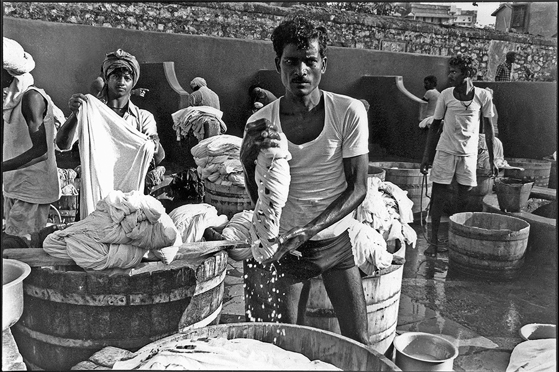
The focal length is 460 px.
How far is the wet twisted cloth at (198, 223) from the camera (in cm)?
290.0
